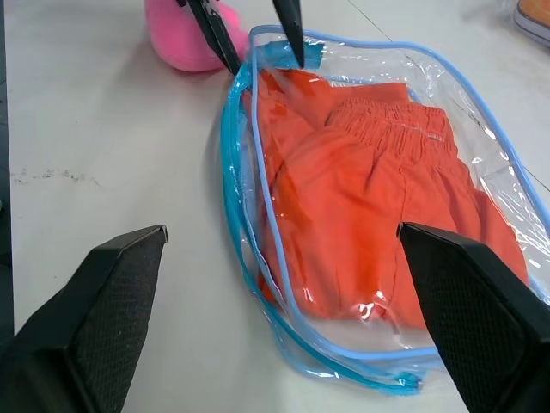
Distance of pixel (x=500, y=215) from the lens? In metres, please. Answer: Estimated at 0.226 m.
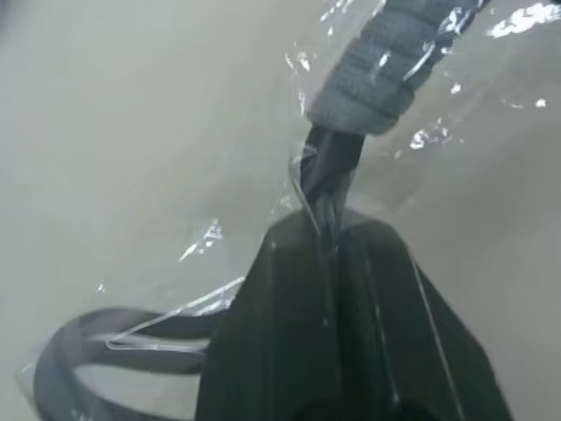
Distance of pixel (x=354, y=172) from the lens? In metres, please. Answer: Estimated at 0.093 m.
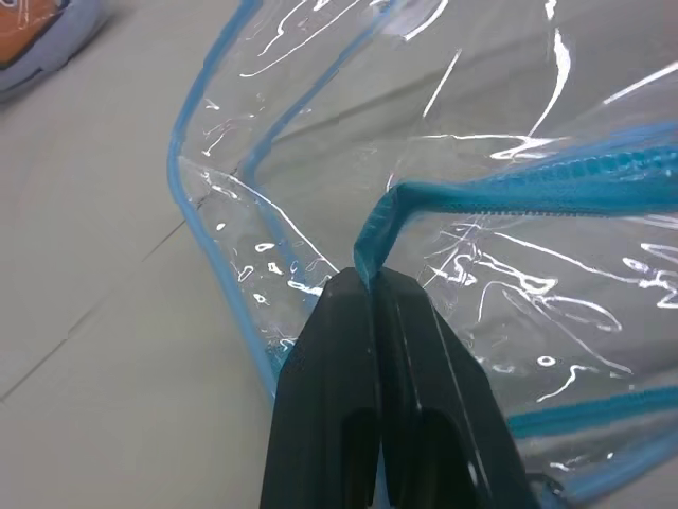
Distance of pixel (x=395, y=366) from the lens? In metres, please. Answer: Estimated at 0.066 m.
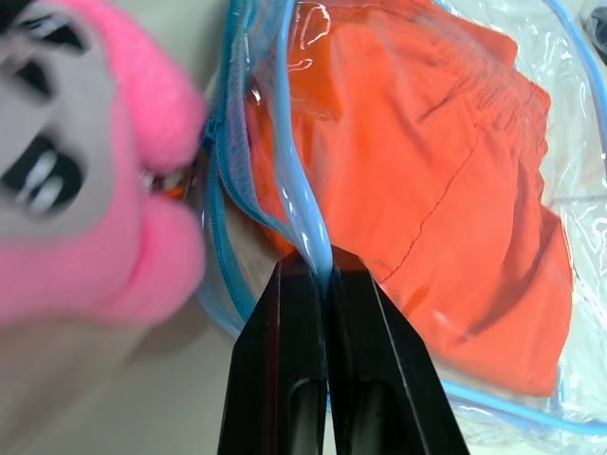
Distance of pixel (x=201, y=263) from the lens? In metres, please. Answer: Estimated at 0.101 m.
